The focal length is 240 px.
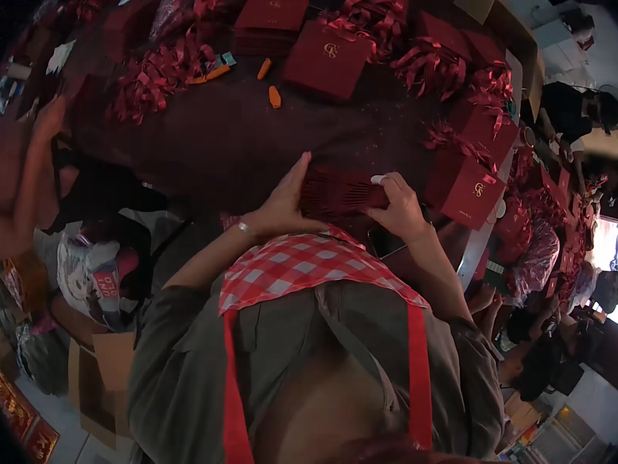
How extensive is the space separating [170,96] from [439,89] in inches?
26.40

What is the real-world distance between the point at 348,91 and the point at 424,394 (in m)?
0.488

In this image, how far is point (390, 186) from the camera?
0.371 meters

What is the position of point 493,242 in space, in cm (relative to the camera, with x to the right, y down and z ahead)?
(79.3, 4.0, 79.5)

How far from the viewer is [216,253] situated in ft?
1.146

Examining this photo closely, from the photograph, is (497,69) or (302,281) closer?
(302,281)

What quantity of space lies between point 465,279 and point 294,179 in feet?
1.912

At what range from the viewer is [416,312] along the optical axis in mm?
198

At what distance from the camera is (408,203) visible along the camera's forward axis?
368 millimetres

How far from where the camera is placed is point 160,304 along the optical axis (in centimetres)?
26.1

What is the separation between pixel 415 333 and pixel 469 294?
38.51 inches

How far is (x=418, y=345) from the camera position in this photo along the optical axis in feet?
0.565

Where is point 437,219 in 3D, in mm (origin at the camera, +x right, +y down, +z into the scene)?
(331, -33, 546)

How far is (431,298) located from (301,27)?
56.7 centimetres

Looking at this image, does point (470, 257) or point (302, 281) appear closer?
point (302, 281)

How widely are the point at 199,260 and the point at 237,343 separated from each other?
223 millimetres

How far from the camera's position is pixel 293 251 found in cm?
25.3

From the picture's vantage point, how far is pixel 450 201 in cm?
45.5

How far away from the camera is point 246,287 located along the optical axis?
0.661 feet

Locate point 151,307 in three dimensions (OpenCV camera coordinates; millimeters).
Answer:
(-217, 101, 260)
